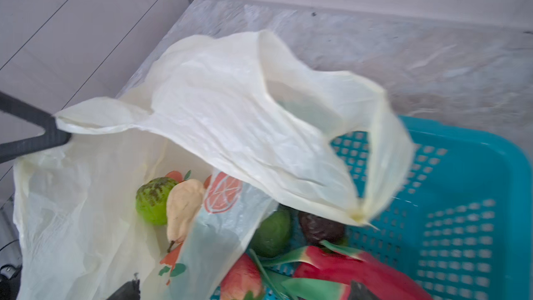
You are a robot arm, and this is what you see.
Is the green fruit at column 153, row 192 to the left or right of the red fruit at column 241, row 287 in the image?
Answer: Left.
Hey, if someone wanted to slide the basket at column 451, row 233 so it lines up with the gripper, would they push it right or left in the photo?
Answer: Left.
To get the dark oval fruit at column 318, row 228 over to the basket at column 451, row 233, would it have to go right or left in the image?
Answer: Right.
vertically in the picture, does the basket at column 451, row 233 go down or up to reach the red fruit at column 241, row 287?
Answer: Down.
